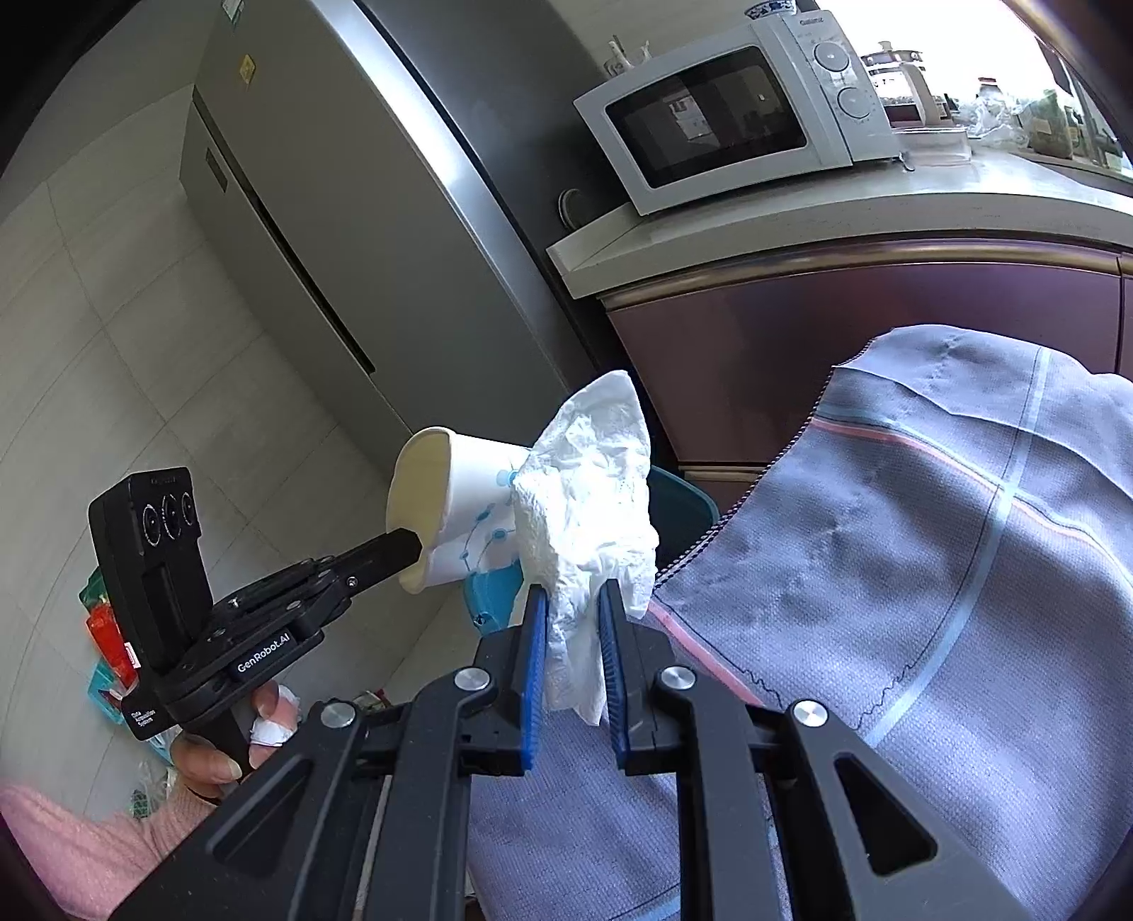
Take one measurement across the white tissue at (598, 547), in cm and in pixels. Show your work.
True size ≈ 3.9 cm
Edge pixels: (518, 547), (655, 548)
Apparent size = √((655 - 518)² + (548 - 547)²) = 137 px
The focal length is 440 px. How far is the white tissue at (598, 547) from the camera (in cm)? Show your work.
Depth = focal length · true size / apparent size = 440 · 3.9 / 137 = 12.5 cm
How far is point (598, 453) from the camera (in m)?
0.13
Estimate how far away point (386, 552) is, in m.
0.18
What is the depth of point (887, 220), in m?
0.28
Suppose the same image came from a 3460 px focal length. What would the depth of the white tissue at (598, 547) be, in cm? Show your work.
Depth = focal length · true size / apparent size = 3460 · 3.9 / 137 = 98.5 cm
